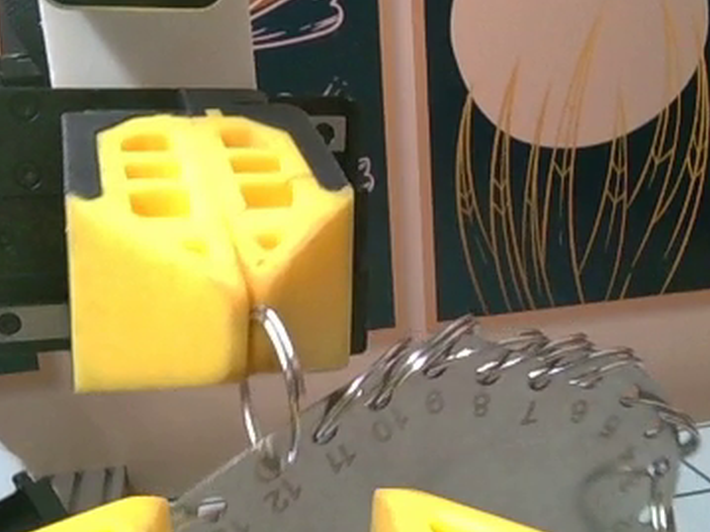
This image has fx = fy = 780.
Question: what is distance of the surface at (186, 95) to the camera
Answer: 17.0cm from the camera.

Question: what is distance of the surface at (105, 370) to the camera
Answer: 12.3cm from the camera.

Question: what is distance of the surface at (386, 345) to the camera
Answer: 79.1cm from the camera.

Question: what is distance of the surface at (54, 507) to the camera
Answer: 42.0cm from the camera.

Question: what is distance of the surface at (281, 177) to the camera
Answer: 14.0cm from the camera.

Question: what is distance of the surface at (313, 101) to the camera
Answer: 19.9cm from the camera.

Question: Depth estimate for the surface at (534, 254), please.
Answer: The surface at (534, 254) sits about 81.0cm away.

